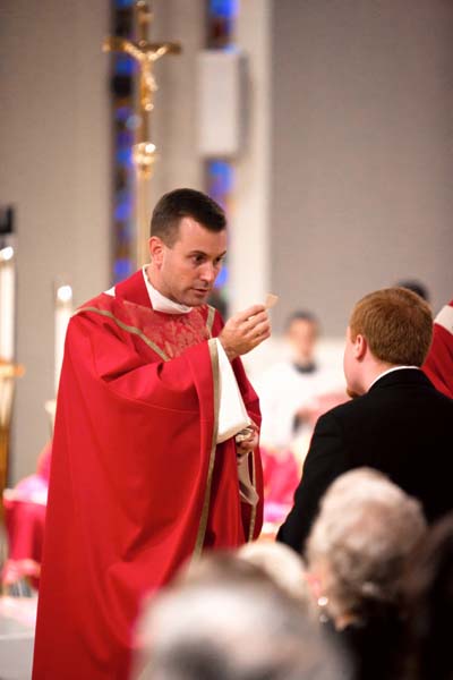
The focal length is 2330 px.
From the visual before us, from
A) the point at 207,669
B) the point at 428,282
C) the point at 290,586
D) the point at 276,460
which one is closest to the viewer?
the point at 207,669

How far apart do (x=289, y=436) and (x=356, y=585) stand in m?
11.8

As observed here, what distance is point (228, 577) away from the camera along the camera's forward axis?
313 cm

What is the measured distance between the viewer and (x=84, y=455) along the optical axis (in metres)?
6.68

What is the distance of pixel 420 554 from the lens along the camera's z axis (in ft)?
11.6

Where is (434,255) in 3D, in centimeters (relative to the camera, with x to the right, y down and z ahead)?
(170, -69, 1907)

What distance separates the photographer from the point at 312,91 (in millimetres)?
19027

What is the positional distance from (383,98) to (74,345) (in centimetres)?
1253

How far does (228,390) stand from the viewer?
655cm

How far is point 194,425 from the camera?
660 centimetres

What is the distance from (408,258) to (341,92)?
1472mm

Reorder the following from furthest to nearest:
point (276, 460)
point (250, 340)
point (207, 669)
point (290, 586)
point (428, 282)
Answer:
1. point (428, 282)
2. point (276, 460)
3. point (250, 340)
4. point (290, 586)
5. point (207, 669)

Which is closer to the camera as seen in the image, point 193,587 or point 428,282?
point 193,587

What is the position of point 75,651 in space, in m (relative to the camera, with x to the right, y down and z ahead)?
(-0.44, 0.90, 6.74)

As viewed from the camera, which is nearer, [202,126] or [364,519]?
[364,519]

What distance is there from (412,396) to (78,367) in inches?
56.9

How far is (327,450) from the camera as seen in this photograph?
5.44 meters

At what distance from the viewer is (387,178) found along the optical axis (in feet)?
62.5

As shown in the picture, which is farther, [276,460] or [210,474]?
[276,460]

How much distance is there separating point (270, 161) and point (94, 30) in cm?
197

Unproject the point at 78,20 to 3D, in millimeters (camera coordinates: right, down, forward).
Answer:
(-1241, -2677, 19548)

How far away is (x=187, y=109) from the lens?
19.5m

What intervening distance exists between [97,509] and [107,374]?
1.27 ft
